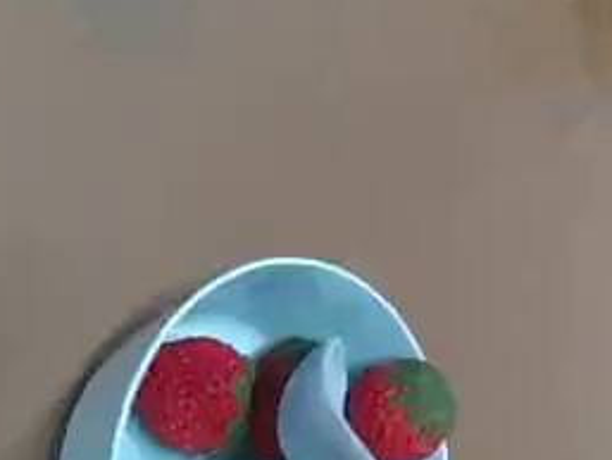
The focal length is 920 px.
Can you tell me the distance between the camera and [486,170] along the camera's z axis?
384mm

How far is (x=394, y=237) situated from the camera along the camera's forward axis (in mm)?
348

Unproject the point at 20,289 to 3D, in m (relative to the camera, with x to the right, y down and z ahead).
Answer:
(-0.074, 0.016, 0.262)

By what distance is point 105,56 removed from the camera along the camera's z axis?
28.4cm

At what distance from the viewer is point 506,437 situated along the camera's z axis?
0.38 metres

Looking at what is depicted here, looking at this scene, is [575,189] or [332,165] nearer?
[332,165]

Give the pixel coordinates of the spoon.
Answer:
[341,449]

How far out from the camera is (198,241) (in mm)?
296

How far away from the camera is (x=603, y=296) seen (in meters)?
0.43

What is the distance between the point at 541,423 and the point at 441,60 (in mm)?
161

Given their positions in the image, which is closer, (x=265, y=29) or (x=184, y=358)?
(x=184, y=358)

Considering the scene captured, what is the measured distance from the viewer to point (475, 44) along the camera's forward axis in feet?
1.27

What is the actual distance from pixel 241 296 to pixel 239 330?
0.059 feet

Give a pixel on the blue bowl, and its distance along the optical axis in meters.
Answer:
(110, 458), 0.224 meters

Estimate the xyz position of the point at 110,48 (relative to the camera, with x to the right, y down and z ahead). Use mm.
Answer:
(-55, -53, 285)

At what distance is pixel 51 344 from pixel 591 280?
0.849ft

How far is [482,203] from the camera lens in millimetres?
380

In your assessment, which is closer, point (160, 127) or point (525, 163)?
point (160, 127)

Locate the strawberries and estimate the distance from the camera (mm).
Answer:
(196, 392), 256 mm

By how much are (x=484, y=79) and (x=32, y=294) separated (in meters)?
0.21
